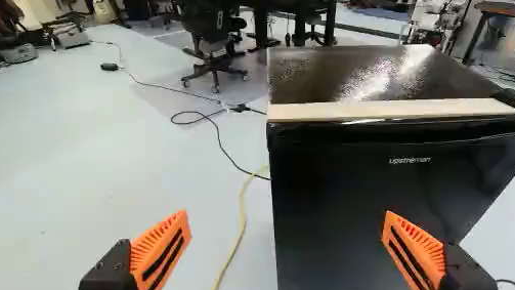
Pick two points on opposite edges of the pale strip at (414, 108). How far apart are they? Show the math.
Actual size ≈ 41.7 cm
Edge pixels: (267, 113), (509, 106)
Size in pixels = √((509 − 267)² + (113 − 106)²) = 242 px
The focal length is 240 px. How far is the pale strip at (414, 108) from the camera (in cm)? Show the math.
Distance = focal length × actual size ÷ size in pixels = 240 × 41.7 ÷ 242 = 41.4 cm
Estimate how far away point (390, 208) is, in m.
0.49
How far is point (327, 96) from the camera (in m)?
0.44
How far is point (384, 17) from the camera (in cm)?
433.6
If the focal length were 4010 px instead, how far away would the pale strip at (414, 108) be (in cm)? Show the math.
Distance = focal length × actual size ÷ size in pixels = 4010 × 41.7 ÷ 242 = 691.0 cm
